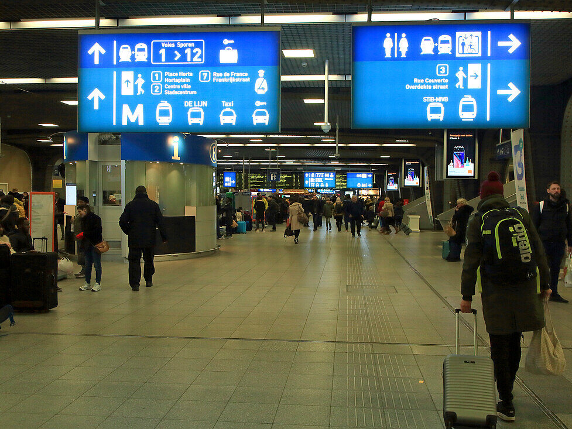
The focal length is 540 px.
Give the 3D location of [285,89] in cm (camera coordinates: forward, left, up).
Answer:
(1420, 1, 327)

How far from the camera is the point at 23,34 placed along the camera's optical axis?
9017 mm

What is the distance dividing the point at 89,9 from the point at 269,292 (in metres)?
5.12

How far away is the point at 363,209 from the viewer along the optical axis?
22.8 metres

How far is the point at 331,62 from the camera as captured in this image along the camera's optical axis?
1092 centimetres

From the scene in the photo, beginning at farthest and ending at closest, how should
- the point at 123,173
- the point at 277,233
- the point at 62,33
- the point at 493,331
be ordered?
the point at 277,233, the point at 123,173, the point at 62,33, the point at 493,331

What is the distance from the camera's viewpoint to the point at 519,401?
162 inches

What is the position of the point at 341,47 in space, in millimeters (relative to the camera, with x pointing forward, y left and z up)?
(9815, -994, 3024)

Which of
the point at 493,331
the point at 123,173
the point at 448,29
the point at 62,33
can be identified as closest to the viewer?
the point at 493,331

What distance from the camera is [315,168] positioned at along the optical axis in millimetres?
50029

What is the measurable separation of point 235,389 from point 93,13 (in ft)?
20.9

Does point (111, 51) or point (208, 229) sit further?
point (208, 229)

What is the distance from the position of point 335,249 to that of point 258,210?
33.1ft

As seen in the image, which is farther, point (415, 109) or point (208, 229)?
point (208, 229)

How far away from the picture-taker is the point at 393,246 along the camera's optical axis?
58.2 ft

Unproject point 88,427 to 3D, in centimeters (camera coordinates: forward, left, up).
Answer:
(362, 131, -141)

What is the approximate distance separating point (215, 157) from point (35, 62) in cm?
534

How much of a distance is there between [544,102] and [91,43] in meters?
9.62

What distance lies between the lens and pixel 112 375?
4722 millimetres

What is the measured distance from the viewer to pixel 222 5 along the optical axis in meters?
7.99

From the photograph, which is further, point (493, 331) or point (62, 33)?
point (62, 33)

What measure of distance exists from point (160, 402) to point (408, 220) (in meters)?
22.3

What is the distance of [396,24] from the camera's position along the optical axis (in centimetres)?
596
